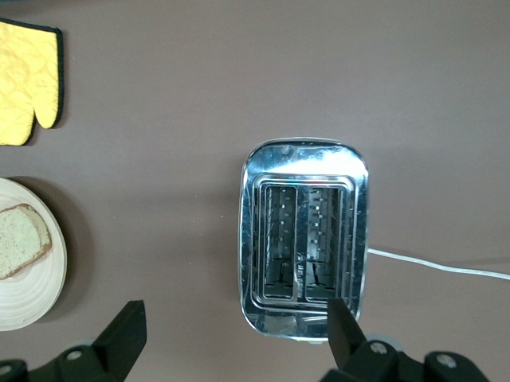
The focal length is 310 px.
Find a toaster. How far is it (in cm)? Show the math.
Position in the image: (304, 239)
Edges: (303, 138), (303, 341)
Apparent size = 341 - 138 = 203 px
Physical size ~ 24.5 cm
Depth = focal length * physical size / apparent size = 310 * 24.5 / 203 = 37.4 cm
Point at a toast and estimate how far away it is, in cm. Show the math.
Position in the image: (23, 239)
Edges: (25, 204), (25, 267)
Apparent size = 267 - 204 = 63 px
Physical size ~ 12.7 cm
Depth = focal length * physical size / apparent size = 310 * 12.7 / 63 = 62.5 cm
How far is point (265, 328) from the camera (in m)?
0.379
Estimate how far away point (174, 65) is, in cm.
54.4
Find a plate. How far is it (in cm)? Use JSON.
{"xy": [36, 305], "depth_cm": 59.9}
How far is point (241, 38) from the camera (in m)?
0.525
